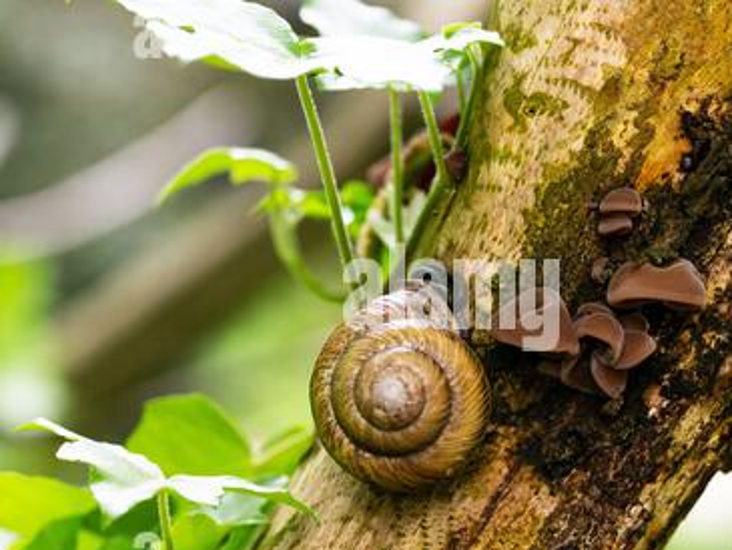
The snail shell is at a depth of 33.8cm.
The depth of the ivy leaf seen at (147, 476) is 32.8cm.
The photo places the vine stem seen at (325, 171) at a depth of 36.6cm.
